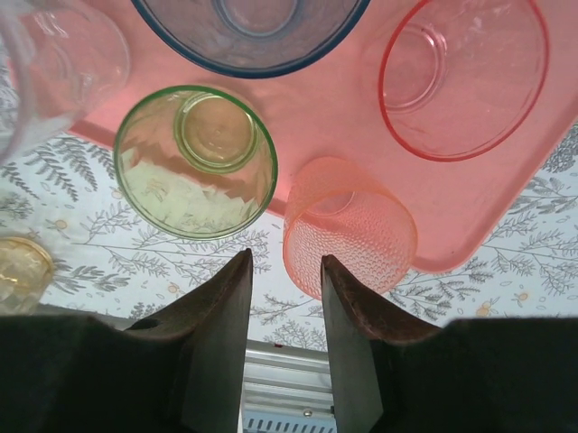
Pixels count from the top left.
Depth estimate for the spot at <259, 337>, please.
A. 0.682 m
B. 0.358 m
-> B. 0.358 m
Depth estimate for the spot at <275, 287>, please.
A. 0.094 m
B. 0.177 m
C. 0.332 m
D. 0.050 m
-> C. 0.332 m
Depth estimate for the spot at <191, 278>, please.
A. 0.150 m
B. 0.070 m
C. 0.322 m
-> C. 0.322 m
